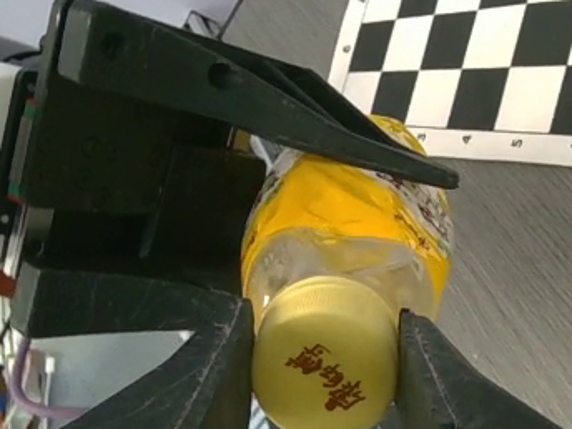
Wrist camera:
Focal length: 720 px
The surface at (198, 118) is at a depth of 24.8 centimeters.
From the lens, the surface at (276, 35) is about 61.5 centimeters away.
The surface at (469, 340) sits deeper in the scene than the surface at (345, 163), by 15.1 centimeters.
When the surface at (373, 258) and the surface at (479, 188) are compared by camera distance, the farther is the surface at (479, 188).
